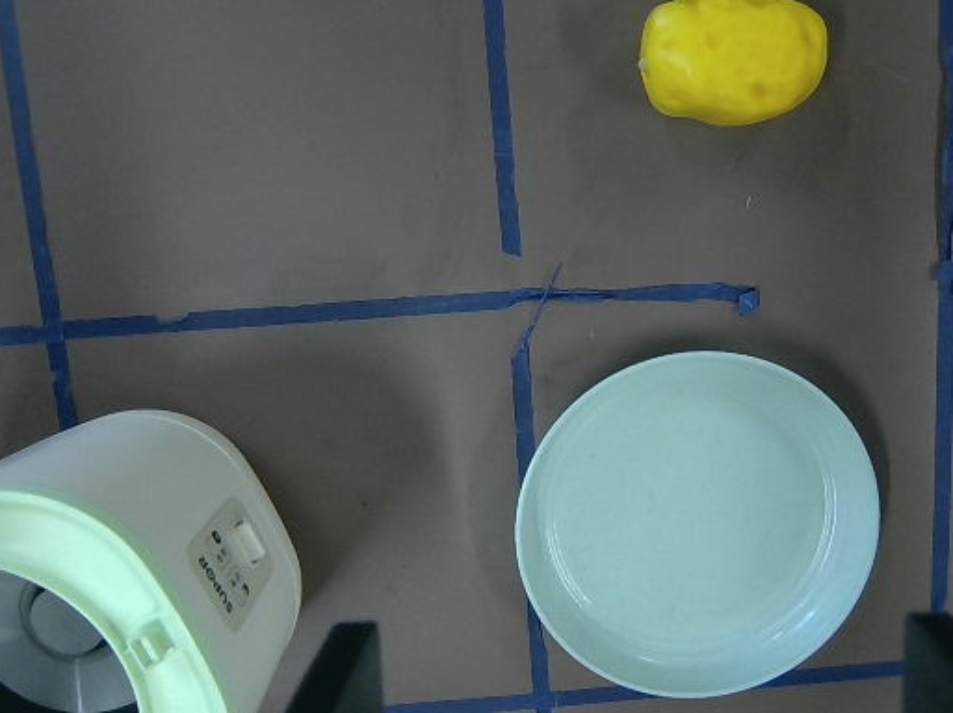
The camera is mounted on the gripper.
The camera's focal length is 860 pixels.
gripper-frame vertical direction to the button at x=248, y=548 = down
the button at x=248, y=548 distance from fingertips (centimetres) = 29
